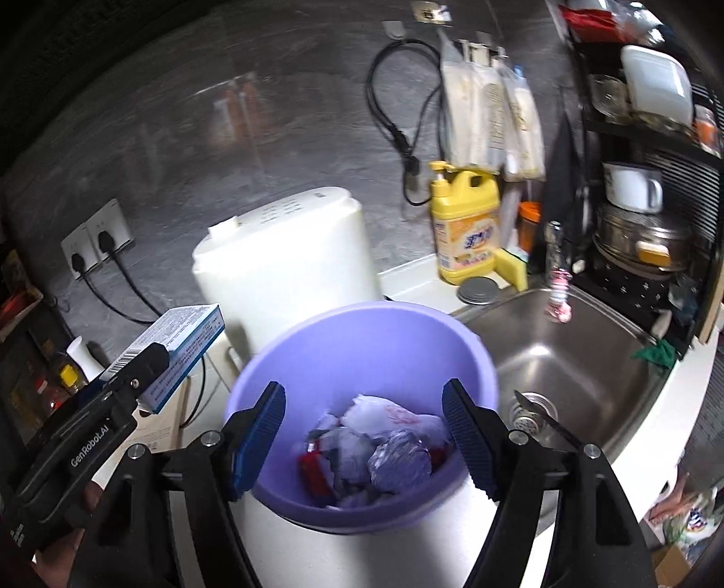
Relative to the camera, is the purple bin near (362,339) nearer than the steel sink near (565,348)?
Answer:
yes
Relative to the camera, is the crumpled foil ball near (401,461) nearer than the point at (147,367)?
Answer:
no
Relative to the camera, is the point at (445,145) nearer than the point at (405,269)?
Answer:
yes
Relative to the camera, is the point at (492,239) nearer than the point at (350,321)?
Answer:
no
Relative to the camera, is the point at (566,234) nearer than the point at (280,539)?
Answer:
no
